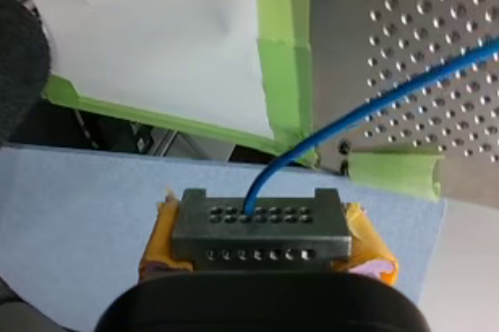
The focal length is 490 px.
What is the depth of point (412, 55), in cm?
34.5
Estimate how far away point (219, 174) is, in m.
0.510
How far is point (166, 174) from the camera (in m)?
0.524
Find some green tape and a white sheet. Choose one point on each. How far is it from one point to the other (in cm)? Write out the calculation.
Green tape: at (394, 172), depth ≈ 43.2 cm
White sheet: at (148, 4), depth ≈ 40.9 cm
Difference across the image ≈ 25.6 cm
Depth difference = 43.2 − 40.9 = 2.3 cm
Straight-line distance = √(difference across the image² + depth difference²) = √(25.6² + 2.3²) = 25.7 cm
